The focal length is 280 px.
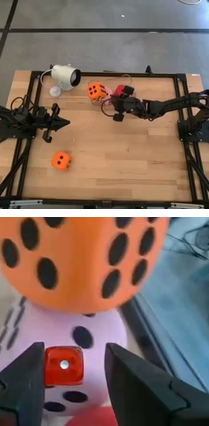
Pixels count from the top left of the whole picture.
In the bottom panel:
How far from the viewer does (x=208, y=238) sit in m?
3.259

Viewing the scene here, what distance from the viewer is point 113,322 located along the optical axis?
207 mm

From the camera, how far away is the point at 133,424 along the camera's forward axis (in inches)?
3.33

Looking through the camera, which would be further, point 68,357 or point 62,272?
point 62,272

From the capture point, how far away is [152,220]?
6.04 inches

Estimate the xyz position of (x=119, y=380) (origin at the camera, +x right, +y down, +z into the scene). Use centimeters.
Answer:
(0.5, 1.9, 9.4)

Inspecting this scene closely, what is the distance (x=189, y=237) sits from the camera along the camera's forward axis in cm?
330.4

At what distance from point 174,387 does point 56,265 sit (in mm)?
84

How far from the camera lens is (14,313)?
19.9cm

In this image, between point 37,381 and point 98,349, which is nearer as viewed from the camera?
point 37,381

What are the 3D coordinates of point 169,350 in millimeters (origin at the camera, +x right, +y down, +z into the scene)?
(77, 35, 359)

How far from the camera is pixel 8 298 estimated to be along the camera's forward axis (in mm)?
261

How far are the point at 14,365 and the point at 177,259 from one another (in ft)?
9.895

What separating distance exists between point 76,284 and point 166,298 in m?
2.246

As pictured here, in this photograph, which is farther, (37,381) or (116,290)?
(116,290)

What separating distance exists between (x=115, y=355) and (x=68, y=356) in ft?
0.057

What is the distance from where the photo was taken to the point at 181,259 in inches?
118.01

